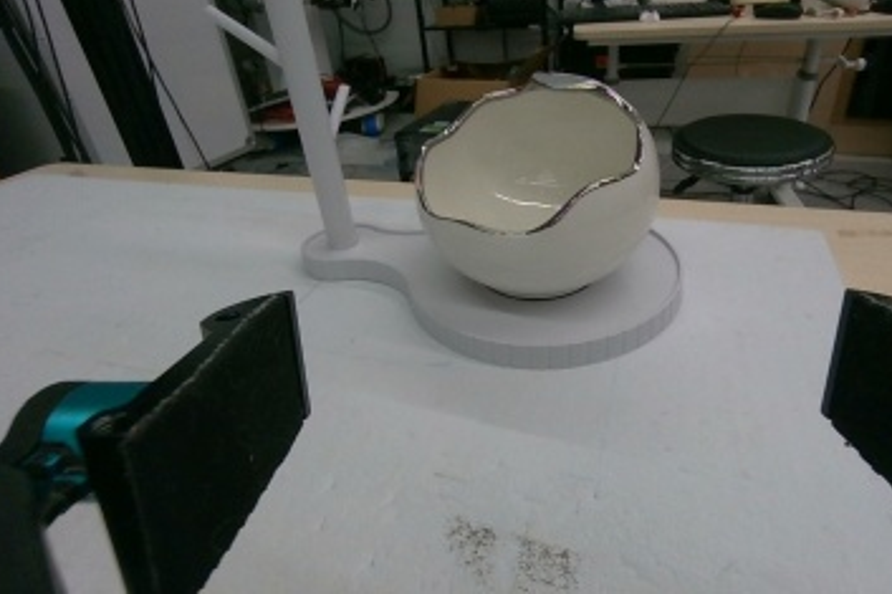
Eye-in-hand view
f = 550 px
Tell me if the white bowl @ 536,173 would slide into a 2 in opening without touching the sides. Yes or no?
no

